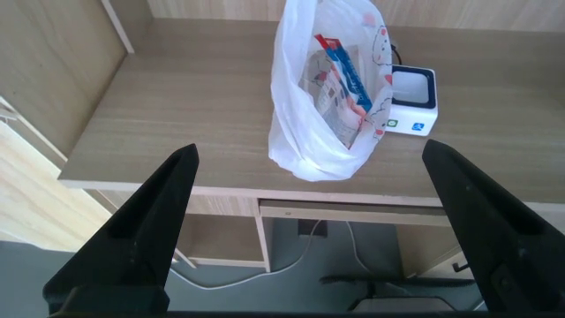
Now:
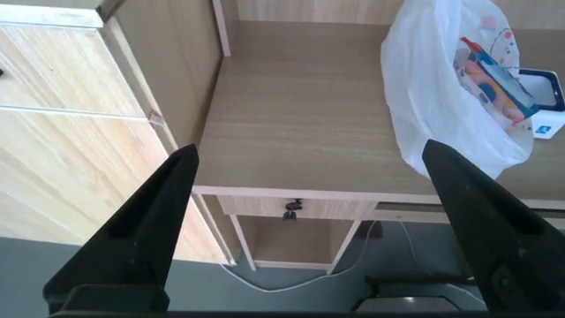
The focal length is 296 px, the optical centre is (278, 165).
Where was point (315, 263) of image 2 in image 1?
[251, 261]
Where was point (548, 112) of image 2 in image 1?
[417, 109]
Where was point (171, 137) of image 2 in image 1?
[37, 131]
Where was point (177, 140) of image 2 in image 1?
[48, 135]
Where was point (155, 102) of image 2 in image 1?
[1, 96]
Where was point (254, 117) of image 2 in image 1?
[140, 114]
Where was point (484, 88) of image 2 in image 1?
[342, 85]
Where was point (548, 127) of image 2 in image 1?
[422, 124]
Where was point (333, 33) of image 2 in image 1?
[244, 31]
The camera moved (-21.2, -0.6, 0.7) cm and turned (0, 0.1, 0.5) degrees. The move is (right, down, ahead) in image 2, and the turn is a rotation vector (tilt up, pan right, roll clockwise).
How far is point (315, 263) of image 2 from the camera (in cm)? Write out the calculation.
Same point in image 1: (251, 261)
Lens distortion: small
Without the rotation = (251, 261) rotated by (0, -0.1, -0.5) degrees = (251, 261)
Parallax in x = 251 - 315 = -64 px
Pixels from centre = 251 - 278 = -27 px
Depth = (focal length * move right - pixels from centre * move ahead) / parallax = (296 * (-21.2) - (-27) * 0.7) / (-64) = (-6275.2 - (-18.9)) / (-64) = -6256.3 / (-64) = 97.8 cm
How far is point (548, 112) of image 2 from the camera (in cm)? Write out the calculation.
Same point in image 1: (417, 109)
Lens distortion: small
Without the rotation = (417, 109) rotated by (0, -0.1, -0.5) degrees = (416, 108)
Parallax in x = 416 - 548 = -132 px
Pixels from centre = 416 - 278 = 138 px
Depth = (focal length * move right - pixels from centre * move ahead) / parallax = (296 * (-21.2) - 138 * 0.7) / (-132) = (-6275.2 - 96.6) / (-132) = -6371.8 / (-132) = 48.3 cm
